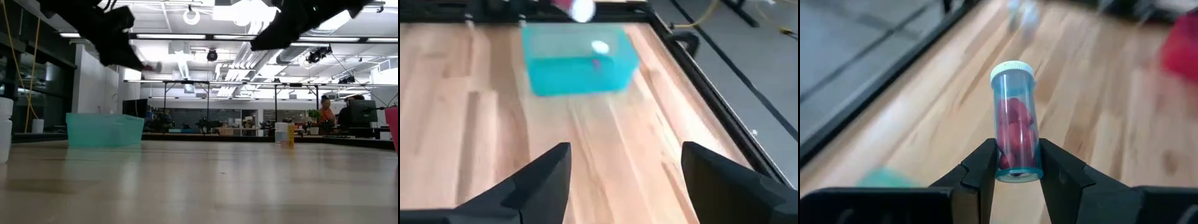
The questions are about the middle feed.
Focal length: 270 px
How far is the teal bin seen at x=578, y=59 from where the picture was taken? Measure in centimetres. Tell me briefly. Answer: From the viewpoint of this photo, the teal bin seen at x=578, y=59 is 42.0 cm away.
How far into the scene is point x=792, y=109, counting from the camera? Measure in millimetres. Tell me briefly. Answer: Looking through the camera, point x=792, y=109 is about 1867 mm away.
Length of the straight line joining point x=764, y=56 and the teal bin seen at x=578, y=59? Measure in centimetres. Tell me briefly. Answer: Taking depth into account, point x=764, y=56 and the teal bin seen at x=578, y=59 are 245.5 cm apart.
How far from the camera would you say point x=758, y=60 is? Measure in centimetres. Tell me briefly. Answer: In camera coordinates, point x=758, y=60 has a depth of 226.7 cm.
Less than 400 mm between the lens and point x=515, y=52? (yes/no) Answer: no
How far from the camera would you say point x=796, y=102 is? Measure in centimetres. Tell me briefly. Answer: The depth of point x=796, y=102 is 193.4 cm.
